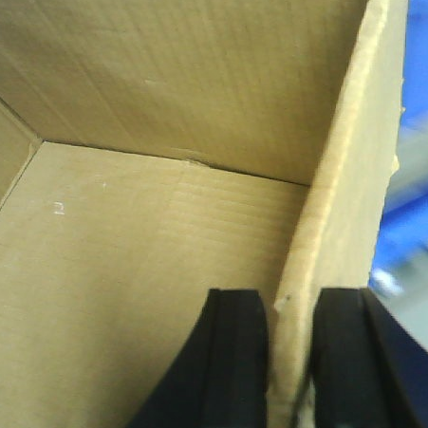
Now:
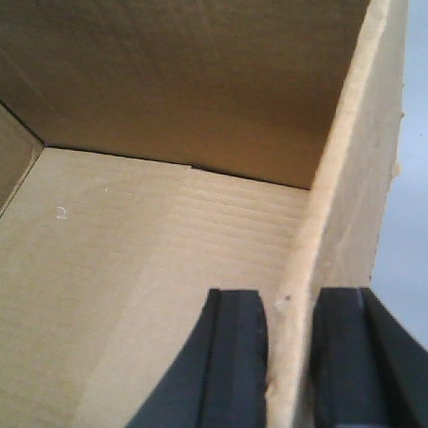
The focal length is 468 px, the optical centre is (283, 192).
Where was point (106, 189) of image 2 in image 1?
[104, 185]
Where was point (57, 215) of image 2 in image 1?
[55, 211]
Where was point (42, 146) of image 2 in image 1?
[39, 141]
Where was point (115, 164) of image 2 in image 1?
[113, 160]
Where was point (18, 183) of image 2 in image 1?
[16, 179]
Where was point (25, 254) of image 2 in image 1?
[23, 250]
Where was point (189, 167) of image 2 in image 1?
[187, 162]
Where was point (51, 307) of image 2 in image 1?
[49, 303]
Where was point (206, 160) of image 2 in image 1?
[205, 156]
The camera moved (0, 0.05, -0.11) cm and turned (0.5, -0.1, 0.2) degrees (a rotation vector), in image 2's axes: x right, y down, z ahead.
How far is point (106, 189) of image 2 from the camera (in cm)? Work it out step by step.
Same point in image 1: (104, 185)
Lens distortion: small
Corrected for the turn = (104, 185) rotated by (-0.5, 0.1, -0.2) degrees = (105, 190)
Shift in x = 105 - 106 = -1 px, too small to triangulate
Depth by eye ~ 36.9 cm
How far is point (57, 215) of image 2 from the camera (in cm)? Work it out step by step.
Same point in image 1: (55, 211)
Lens distortion: small
Corrected for the turn = (55, 211) rotated by (-0.5, 0.1, -0.2) degrees = (56, 216)
Shift in x = 56 - 57 = -1 px, too small to triangulate
Depth by eye ~ 36.3 cm
